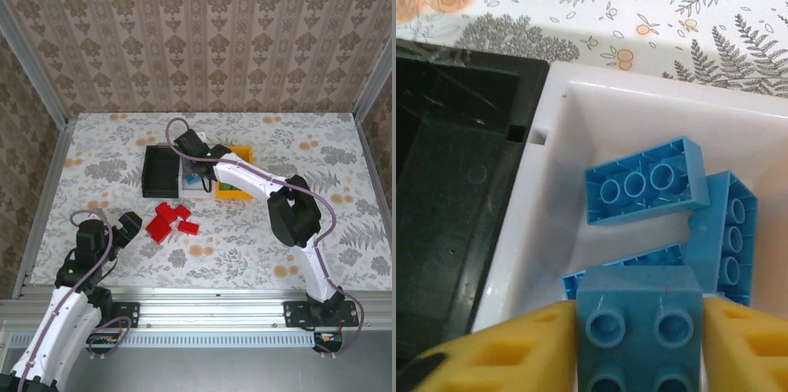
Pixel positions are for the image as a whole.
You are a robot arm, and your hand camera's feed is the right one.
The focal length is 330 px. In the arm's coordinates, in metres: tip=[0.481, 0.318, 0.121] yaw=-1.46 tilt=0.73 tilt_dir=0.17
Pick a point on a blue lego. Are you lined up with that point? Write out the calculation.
Blue lego: pixel (638, 320)
Going straight down, the gripper lands at: (640, 315)
Offset right in the picture ≈ 0.000 m
Offset up in the picture ≈ -0.001 m
Picture right, in the arm's axes = (cos(yaw), sin(yaw)) = (cos(-1.46), sin(-1.46)) = (0.111, -0.994)
Picture up, in the arm's axes = (-sin(yaw), cos(yaw)) = (0.994, 0.111)
Move = offset right * picture right + offset up * picture up = 0.000 * (0.111, -0.994) + (-0.001) * (0.994, 0.111) = (-0.001, 0.000) m
New position = tip + move = (0.481, 0.318) + (-0.001, 0.000) = (0.480, 0.318) m
Distance to move = sqrt((-0.001)^2 + 0.000^2) = 0.001 m
Lined up (within 0.02 m)? 0.001 < 0.02, so yes
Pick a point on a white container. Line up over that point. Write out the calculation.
White container: pixel (683, 87)
Going straight down, the gripper lands at: (640, 315)
Offset right in the picture ≈ 0.018 m
Offset up in the picture ≈ 0.083 m
Picture right, in the arm's axes = (cos(yaw), sin(yaw)) = (cos(-1.46), sin(-1.46)) = (0.111, -0.994)
Picture up, in the arm's axes = (-sin(yaw), cos(yaw)) = (0.994, 0.111)
Move = offset right * picture right + offset up * picture up = 0.018 * (0.111, -0.994) + 0.083 * (0.994, 0.111) = (0.085, -0.009) m
New position = tip + move = (0.481, 0.318) + (0.085, -0.009) = (0.566, 0.309) m
Distance to move = sqrt(0.085^2 + (-0.009)^2) = 0.085 m
Lined up already (within 0.02 m)? 0.085 >= 0.02, so no
